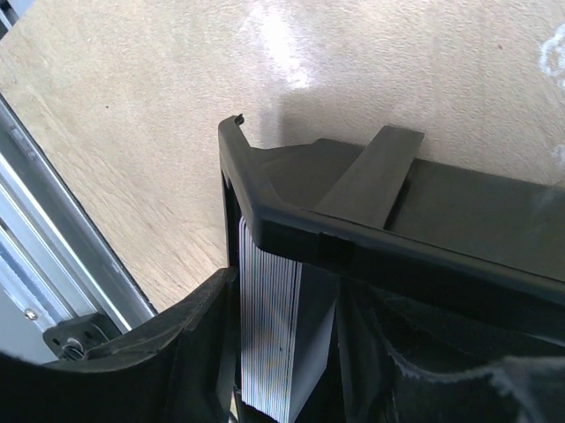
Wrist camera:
The distance between the camera and pixel <184, 334> comes out to 8.4 cm.
In terms of distance to the camera, between pixel <210, 134> and pixel <443, 198> the larger belongs to pixel <210, 134>.
Looking through the camera, pixel <320, 22> is about 12.8 cm away.
The 3D distance between pixel <174, 123> and pixel <443, 198> comes to 12.2 cm.
